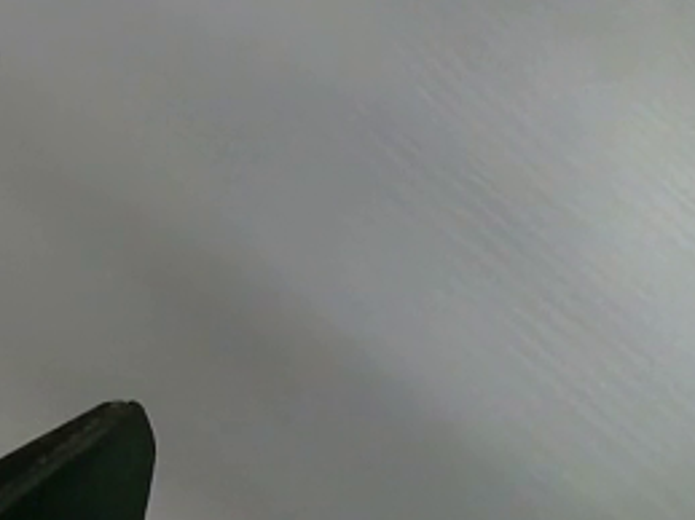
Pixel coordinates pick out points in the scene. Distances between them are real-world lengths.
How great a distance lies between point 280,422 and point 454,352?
6.1cm

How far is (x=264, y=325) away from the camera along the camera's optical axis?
13.08 inches

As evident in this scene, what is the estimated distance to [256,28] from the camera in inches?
12.26

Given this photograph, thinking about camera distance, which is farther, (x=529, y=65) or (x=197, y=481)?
(x=197, y=481)

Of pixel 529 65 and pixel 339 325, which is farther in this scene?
pixel 339 325

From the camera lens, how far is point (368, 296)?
1.069ft

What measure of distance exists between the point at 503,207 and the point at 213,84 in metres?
0.094

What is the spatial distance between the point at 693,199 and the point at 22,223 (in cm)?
20.5

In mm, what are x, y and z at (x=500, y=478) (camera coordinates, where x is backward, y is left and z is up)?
(-335, -50, -71)

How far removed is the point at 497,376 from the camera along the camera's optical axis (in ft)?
1.072

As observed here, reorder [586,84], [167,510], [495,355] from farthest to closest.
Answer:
[167,510] → [495,355] → [586,84]

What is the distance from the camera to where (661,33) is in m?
0.297

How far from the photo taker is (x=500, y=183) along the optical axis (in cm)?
31.3

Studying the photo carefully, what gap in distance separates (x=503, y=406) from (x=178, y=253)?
11.2 cm

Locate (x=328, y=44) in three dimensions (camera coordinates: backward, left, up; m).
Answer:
(-0.310, 0.005, 0.063)

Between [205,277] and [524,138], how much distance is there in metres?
0.107

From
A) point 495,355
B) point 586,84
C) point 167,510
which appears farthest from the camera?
point 167,510

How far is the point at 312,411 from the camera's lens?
0.337m

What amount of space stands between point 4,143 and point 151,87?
5.0cm

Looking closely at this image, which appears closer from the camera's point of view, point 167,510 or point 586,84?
point 586,84

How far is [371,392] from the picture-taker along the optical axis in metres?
0.333

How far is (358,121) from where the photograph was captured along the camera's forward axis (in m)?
0.314

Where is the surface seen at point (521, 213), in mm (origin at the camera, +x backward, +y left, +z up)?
(-314, -53, 14)
